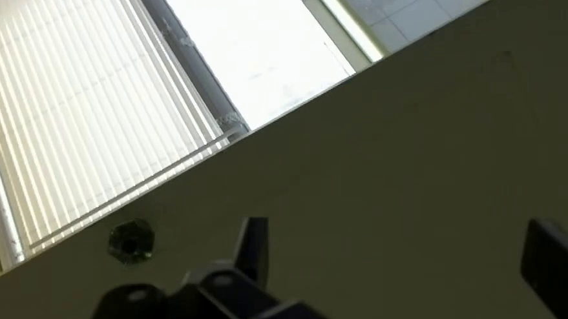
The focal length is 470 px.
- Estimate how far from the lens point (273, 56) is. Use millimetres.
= 1138
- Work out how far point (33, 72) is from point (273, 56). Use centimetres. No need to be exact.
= 57
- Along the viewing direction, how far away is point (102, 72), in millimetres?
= 1127
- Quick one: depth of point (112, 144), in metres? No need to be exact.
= 1.04
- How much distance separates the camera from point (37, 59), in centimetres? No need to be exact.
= 118
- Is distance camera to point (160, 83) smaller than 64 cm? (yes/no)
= No
